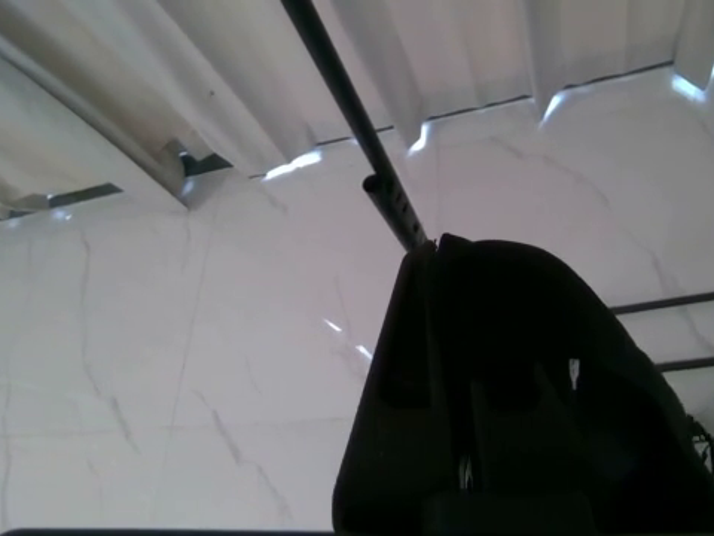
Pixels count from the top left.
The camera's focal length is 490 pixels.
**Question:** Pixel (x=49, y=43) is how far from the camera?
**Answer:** Around 130.8 cm.

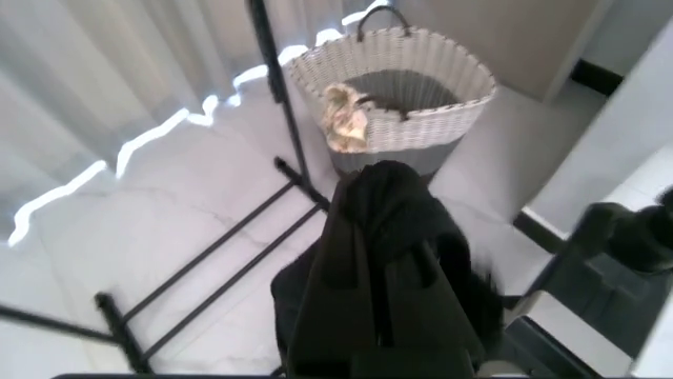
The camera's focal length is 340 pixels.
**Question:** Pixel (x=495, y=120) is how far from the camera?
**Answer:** Around 132.7 cm.

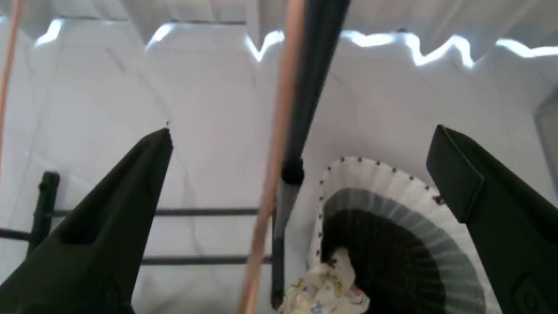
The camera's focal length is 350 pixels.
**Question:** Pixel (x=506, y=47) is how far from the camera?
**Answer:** Around 129.0 cm.

